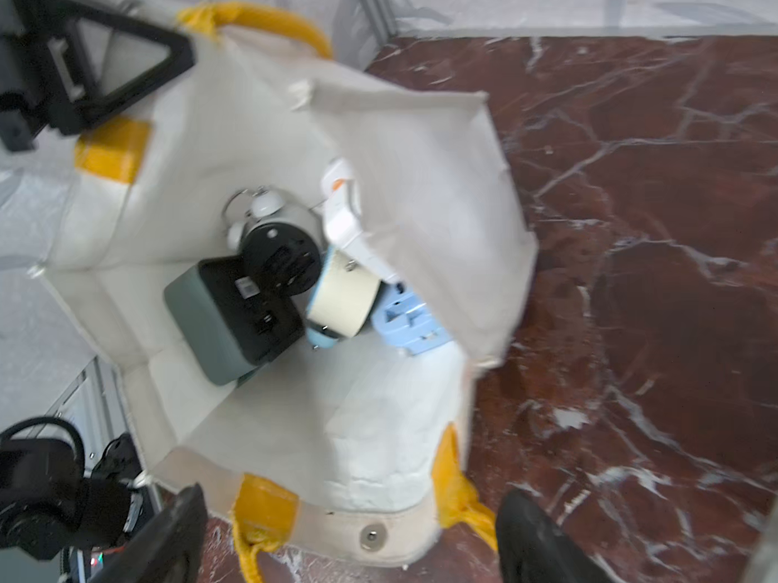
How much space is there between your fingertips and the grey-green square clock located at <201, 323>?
around 229 mm

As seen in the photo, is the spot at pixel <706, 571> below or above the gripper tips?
below

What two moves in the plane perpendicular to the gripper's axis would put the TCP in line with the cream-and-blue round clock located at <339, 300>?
10 mm left; 65 mm down

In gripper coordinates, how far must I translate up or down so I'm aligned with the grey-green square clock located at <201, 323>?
65 mm down

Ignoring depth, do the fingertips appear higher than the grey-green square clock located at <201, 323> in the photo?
no

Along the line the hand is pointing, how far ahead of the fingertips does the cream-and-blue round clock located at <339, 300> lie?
around 225 mm

